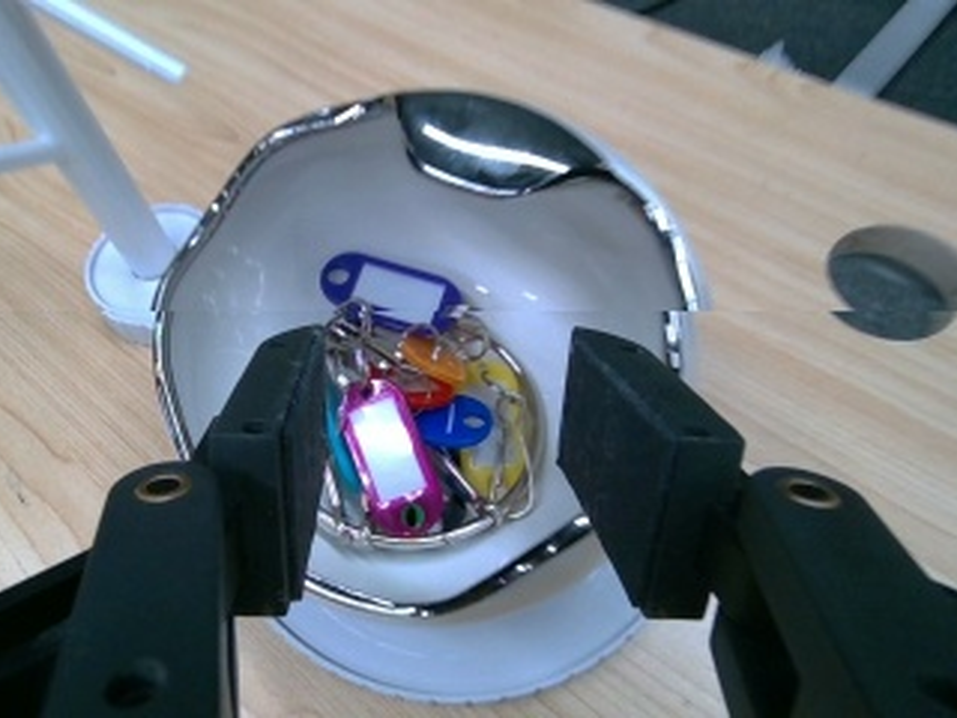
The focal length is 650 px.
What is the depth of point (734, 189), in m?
0.267
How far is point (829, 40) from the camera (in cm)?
118.2
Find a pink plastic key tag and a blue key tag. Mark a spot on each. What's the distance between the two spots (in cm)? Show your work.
Pink plastic key tag: at (378, 429), depth ~ 18.4 cm
Blue key tag: at (453, 426), depth ~ 18.8 cm
Offset in the image plane ~ 2.1 cm
Depth offset = 18.8 - 18.4 = 0.4 cm
Straight-line distance = sqrt(offset in the image plane**2 + depth offset**2) = sqrt(2.1**2 + 0.4**2) = 2.1 cm
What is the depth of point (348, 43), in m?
0.341
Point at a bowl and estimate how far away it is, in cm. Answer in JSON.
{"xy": [444, 180], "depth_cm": 14.0}
